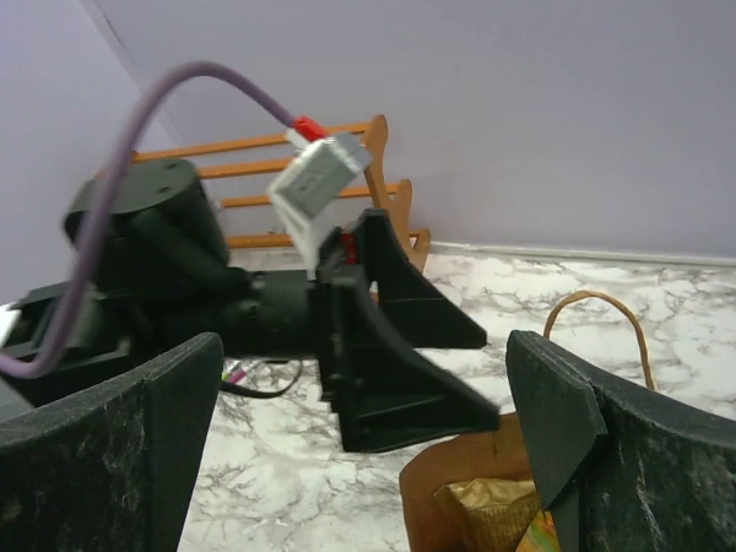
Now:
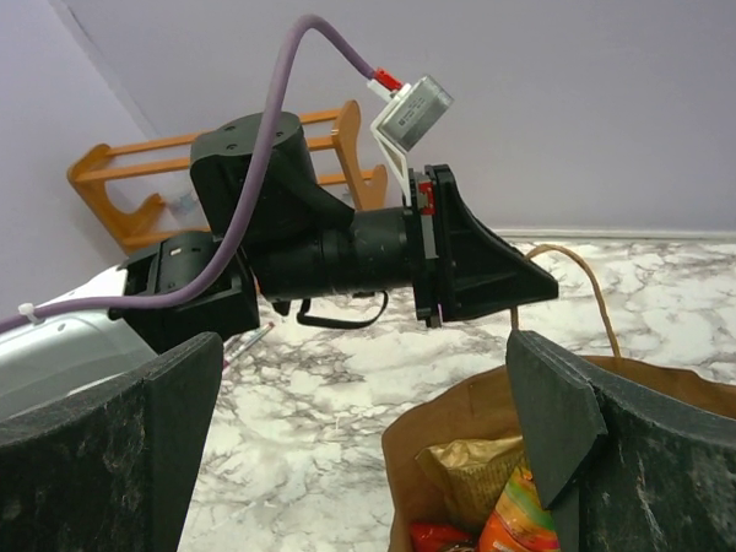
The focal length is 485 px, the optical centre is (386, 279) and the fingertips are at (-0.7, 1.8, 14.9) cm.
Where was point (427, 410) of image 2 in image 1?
[448, 447]
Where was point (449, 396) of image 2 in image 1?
[471, 435]
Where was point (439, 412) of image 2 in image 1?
[460, 450]
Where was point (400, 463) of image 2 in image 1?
[418, 499]
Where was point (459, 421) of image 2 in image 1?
[481, 460]
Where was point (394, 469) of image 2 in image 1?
[411, 505]
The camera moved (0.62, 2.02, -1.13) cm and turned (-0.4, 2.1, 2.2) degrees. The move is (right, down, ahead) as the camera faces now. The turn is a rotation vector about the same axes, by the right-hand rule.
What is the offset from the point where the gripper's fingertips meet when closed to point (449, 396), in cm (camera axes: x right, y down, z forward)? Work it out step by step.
In image 1: (471, 435)
Lens distortion: small
Corrected for the turn = (471, 435) rotated by (0.4, -2.1, -2.2) degrees = (458, 427)
Disparity in y = 427 - 396 = 31 px
Pixels from centre = 427 - 279 = 148 px
Depth = (focal length * move down - pixels from centre * move ahead) / disparity = (485 * 2.02 - 148 * (-1.13)) / 31 = (979.7 - (-167.24)) / 31 = 1146.94 / 31 = 37.0 cm
Right of the camera = (x - centre x) * depth / focal length = (449 - 386) * 37.0 / 485 = 4.8 cm
Down from the camera = (y - centre y) * depth / focal length = (396 - 279) * 37.0 / 485 = 8.9 cm
From the fingertips = (right, down, depth) - fingertips = (4.8, 8.9, 37.0) - (-0.7, 1.8, 14.9) = (5.5, 7.1, 22.1) cm
Would closing now pinch that exact spot? no
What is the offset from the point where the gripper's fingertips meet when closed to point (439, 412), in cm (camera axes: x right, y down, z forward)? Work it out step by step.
In image 1: (460, 450)
Lens distortion: small
Corrected for the turn = (460, 450) rotated by (0.4, -2.1, -2.2) degrees = (448, 443)
Disparity in y = 443 - 412 = 31 px
Pixels from centre = 443 - 279 = 164 px
Depth = (focal length * move down - pixels from centre * move ahead) / disparity = (485 * 2.02 - 164 * (-1.13)) / 31 = (979.7 - (-185.32)) / 31 = 1165.02 / 31 = 37.6 cm
Right of the camera = (x - centre x) * depth / focal length = (439 - 386) * 37.6 / 485 = 4.1 cm
Down from the camera = (y - centre y) * depth / focal length = (412 - 279) * 37.6 / 485 = 10.3 cm
From the fingertips = (right, down, depth) - fingertips = (4.1, 10.3, 37.6) - (-0.7, 1.8, 14.9) = (4.8, 8.5, 22.7) cm
Would closing now pinch that exact spot? no
